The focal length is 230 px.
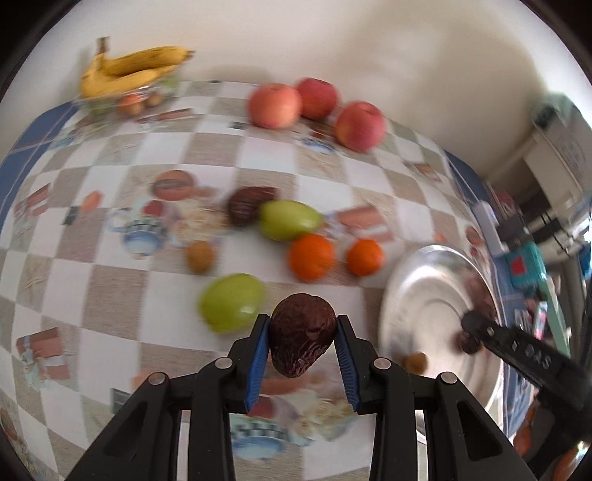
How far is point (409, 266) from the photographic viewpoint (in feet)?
0.700

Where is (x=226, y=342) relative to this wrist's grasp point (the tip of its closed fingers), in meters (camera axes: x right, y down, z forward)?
(-0.058, 0.030, 0.035)

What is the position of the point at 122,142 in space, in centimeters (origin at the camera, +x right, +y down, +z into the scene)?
(-23.6, -15.7, 20.2)

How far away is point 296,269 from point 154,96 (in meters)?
0.344

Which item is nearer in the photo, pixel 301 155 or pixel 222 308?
pixel 222 308

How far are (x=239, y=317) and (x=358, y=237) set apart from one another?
0.152 meters

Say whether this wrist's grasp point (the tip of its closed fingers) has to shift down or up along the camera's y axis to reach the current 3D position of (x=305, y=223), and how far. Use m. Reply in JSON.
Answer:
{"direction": "up", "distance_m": 0.066}

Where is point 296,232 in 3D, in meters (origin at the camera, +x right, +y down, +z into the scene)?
(-0.002, -0.023, 0.190)

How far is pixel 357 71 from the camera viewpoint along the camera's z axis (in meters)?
0.311

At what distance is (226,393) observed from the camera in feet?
0.215

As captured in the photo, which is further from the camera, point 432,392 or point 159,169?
point 159,169

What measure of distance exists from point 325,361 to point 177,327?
0.126 m

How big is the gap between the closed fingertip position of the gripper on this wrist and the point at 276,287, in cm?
6.9

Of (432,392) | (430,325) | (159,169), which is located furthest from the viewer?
(430,325)

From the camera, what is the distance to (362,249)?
0.202 meters

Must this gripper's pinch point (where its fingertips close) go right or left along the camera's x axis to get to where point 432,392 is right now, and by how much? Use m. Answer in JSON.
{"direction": "right", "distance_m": 0.049}

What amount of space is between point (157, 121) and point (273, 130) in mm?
176

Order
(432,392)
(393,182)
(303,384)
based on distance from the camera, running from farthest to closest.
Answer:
(393,182) → (303,384) → (432,392)

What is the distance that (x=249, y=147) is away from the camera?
24.7 cm

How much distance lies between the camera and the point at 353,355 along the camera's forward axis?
8.5cm

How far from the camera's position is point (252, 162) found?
23.7cm

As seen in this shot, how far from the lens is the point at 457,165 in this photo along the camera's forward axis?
0.441 metres

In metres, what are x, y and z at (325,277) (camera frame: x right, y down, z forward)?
(0.024, 0.016, 0.213)

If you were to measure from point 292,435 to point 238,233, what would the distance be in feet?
0.607

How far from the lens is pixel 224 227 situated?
20.3cm

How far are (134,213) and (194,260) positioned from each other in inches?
3.76

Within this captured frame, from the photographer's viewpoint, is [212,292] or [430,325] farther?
[430,325]
